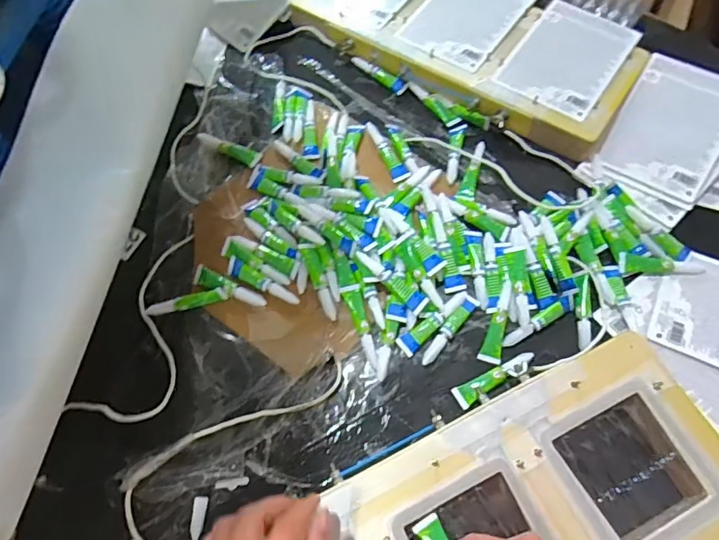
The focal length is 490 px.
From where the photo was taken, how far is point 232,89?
627 mm

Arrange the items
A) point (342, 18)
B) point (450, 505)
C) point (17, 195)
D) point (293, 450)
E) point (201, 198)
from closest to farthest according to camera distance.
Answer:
point (17, 195)
point (450, 505)
point (293, 450)
point (201, 198)
point (342, 18)

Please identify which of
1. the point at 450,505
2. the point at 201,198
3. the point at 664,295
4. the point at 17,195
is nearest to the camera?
the point at 17,195

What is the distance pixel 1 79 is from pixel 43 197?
7.9 centimetres

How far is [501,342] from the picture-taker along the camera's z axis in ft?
1.538

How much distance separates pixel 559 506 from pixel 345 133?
428 millimetres

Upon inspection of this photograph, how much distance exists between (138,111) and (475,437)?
376mm

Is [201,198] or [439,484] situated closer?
[439,484]

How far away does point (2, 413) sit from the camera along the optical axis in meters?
0.299

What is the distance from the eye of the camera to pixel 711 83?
56.8 cm

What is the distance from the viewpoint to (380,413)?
0.447 m

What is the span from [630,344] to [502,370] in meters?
0.113

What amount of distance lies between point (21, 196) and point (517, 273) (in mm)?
416

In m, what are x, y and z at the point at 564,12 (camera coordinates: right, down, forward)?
(0.253, -0.318, 0.611)

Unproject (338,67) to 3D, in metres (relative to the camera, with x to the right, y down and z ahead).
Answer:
(-0.027, -0.264, 0.644)

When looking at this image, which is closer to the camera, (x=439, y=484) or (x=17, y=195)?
(x=17, y=195)

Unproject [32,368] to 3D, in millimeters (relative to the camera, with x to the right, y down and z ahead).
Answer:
(-209, 63, 317)

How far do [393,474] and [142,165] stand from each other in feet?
1.050

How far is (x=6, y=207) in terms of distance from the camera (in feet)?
1.118

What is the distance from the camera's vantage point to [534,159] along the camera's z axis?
22.38 inches

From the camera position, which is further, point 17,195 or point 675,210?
point 675,210

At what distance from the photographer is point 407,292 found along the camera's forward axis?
48.1 cm

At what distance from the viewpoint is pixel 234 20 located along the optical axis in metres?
0.667
